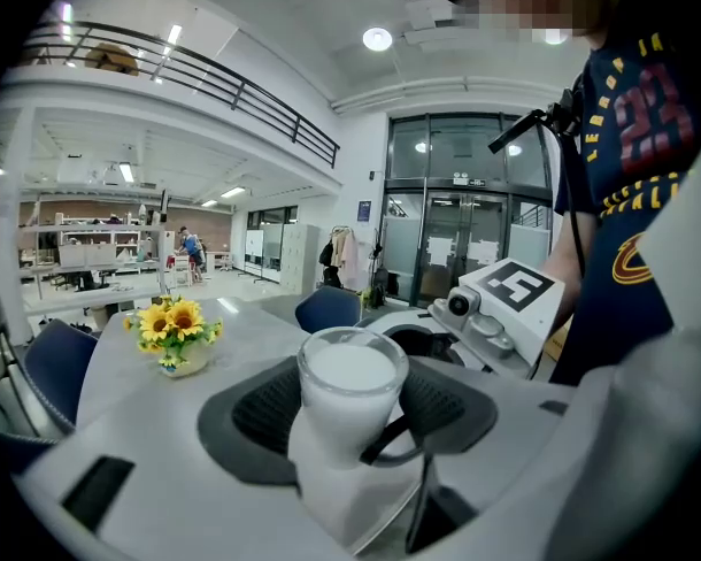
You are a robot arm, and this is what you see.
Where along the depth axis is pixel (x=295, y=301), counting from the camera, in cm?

328.5 cm

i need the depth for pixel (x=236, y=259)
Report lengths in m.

5.345 m

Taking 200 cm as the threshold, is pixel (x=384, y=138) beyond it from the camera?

yep

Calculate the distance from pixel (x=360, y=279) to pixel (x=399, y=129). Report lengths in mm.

3491 mm

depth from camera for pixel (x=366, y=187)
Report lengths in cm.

320.3 cm

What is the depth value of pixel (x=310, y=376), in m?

0.070 m

